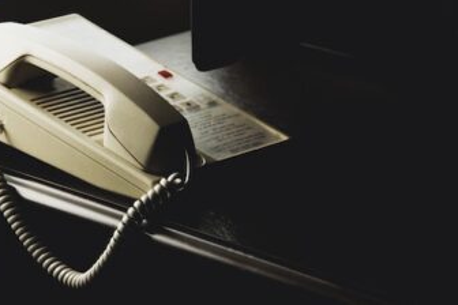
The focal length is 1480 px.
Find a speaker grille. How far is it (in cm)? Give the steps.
Position in the image: (75, 110)
Edges: (33, 98), (102, 123)
Size in the image = √((102 - 33)² + (123 - 98)²) = 73 px
Physical size ≈ 5.6 cm
Depth = focal length · physical size / size in the image = 1480 · 5.6 / 73 = 113.5 cm
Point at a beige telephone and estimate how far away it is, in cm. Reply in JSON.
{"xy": [60, 110], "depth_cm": 112.6}
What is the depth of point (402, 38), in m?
1.19
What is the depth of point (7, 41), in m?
1.15
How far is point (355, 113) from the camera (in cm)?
122.2
